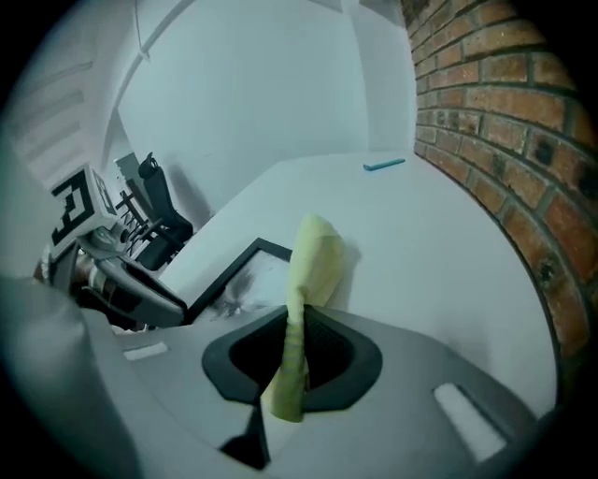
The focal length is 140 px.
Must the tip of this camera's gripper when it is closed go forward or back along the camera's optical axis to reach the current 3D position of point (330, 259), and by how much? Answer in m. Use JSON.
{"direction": "forward", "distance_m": 0.022}

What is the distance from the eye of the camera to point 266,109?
58.2cm

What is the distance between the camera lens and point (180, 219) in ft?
3.481

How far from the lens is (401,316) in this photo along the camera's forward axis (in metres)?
0.095

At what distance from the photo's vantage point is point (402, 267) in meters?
0.128

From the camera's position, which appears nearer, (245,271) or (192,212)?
(245,271)

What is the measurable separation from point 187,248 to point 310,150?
2.143 feet

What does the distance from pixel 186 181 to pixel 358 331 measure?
1634 millimetres

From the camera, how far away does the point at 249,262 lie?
0.560 feet

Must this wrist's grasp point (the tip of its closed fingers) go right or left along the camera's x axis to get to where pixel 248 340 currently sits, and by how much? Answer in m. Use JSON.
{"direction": "left", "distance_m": 0.017}

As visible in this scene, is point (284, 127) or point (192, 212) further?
point (192, 212)

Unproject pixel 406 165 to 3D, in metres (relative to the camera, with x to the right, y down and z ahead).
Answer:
(0.329, -0.215, 0.330)

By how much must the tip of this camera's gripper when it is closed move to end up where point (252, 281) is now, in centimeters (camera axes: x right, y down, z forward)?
(-4.2, -0.4, 4.2)

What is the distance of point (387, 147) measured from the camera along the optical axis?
466 millimetres

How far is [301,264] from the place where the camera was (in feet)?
0.380

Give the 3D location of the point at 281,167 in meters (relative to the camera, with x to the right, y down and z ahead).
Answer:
(-0.059, -0.270, 0.514)

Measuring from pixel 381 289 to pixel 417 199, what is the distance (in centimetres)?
19.7

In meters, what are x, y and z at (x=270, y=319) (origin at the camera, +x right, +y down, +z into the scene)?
(-0.017, 0.054, 0.084)

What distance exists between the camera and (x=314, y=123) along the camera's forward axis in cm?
53.3

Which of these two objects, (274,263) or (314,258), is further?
(274,263)

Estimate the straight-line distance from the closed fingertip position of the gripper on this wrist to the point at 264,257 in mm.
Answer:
77

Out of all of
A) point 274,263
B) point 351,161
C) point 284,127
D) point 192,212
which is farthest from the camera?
point 192,212

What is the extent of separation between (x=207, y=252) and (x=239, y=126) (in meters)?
0.848

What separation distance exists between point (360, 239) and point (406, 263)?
0.204 ft

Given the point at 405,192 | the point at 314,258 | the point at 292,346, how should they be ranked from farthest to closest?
the point at 405,192
the point at 314,258
the point at 292,346

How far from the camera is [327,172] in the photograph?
372mm

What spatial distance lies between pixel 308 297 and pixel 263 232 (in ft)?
0.466
